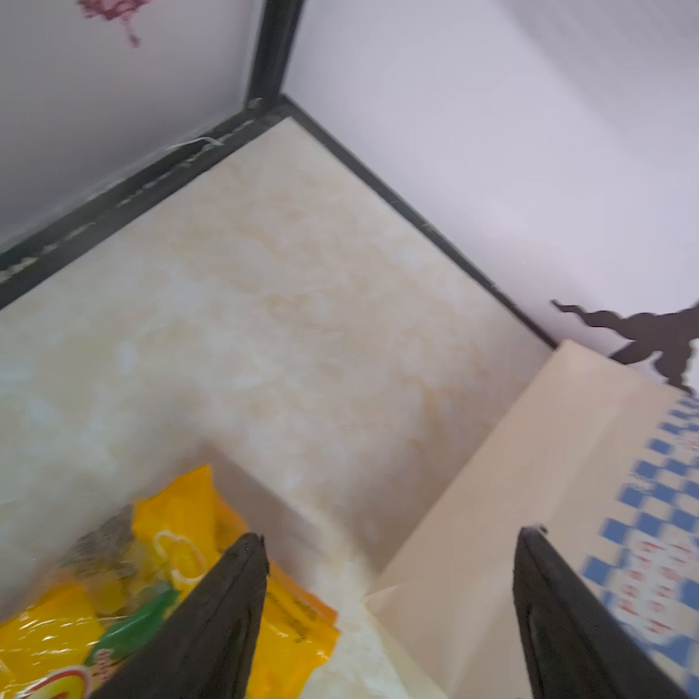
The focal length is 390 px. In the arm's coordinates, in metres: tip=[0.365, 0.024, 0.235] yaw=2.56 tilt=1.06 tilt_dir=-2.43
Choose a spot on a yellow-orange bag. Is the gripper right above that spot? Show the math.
Yellow-orange bag: pixel (74, 624)
Where the gripper would land: (236, 572)
Error right in the image ≈ -0.078 m
Error up in the image ≈ -0.020 m
Image right, in the arm's axes = (cos(yaw), sin(yaw)) = (cos(2.56), sin(2.56)) = (-0.836, 0.549)
Image up, in the arm's axes = (-sin(yaw), cos(yaw)) = (-0.549, -0.836)
Move = error right × image right + error up × image up = -0.078 × (-0.836, 0.549) + (-0.020) × (-0.549, -0.836) = (0.076, -0.026) m
Target = tip + move = (0.365, 0.024) + (0.076, -0.026) = (0.441, -0.002) m
Length of the move = √(0.076² + (-0.026)²) = 0.080 m
Lined up (within 0.02 m)? 0.080 ≥ 0.02, so no
